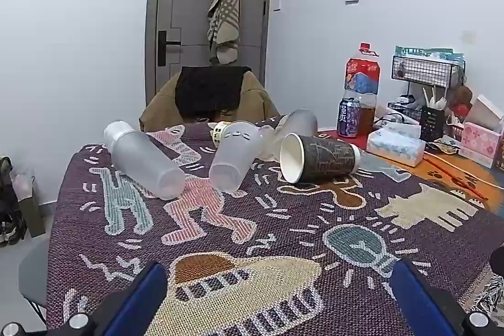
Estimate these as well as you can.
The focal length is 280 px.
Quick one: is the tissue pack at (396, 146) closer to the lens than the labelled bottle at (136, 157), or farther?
Farther
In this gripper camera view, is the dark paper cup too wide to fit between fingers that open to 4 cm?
Yep
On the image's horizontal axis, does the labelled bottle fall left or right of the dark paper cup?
Left
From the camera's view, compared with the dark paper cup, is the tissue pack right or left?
Right
